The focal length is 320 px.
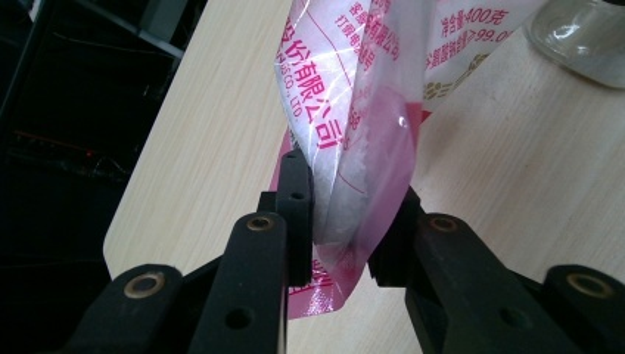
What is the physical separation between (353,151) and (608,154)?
147mm

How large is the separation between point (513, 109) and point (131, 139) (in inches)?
71.41

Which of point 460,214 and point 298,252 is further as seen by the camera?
point 460,214

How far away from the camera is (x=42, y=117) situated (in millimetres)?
1421

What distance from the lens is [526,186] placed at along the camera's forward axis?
0.164 meters

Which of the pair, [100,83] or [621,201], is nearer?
[621,201]

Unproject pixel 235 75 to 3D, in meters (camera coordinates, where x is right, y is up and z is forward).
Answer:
(-0.088, 0.116, 0.366)

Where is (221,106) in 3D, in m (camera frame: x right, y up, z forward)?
(-0.104, 0.081, 0.369)

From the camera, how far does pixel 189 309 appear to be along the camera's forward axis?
0.205ft

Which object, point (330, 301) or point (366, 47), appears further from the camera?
point (330, 301)

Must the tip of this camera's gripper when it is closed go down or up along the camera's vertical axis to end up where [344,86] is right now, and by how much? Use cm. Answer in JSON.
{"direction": "up", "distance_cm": 2.4}

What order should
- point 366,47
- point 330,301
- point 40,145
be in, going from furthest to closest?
point 40,145 > point 330,301 > point 366,47

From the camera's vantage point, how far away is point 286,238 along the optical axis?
7.1cm

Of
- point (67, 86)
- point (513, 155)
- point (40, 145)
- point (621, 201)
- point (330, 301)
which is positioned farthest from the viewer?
point (40, 145)

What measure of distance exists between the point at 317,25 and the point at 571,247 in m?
0.154

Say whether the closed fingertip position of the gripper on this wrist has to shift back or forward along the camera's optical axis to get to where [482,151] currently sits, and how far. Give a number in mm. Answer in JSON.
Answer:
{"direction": "forward", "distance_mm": 70}

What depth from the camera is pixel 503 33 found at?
0.090 metres

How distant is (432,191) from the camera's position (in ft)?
0.637

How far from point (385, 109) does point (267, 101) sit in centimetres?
26.2

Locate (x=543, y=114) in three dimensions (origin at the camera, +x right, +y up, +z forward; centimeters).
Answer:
(12.1, 3.3, 16.6)

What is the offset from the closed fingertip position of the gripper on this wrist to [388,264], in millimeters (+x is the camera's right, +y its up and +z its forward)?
(10, -20, -30)

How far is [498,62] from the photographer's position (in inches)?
7.32

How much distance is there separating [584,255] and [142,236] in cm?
44.9

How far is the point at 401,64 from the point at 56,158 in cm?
194.3

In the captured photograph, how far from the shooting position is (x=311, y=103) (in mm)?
82

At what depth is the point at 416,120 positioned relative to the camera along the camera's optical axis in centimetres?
6.6

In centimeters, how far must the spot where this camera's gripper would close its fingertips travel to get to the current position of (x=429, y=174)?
10.7
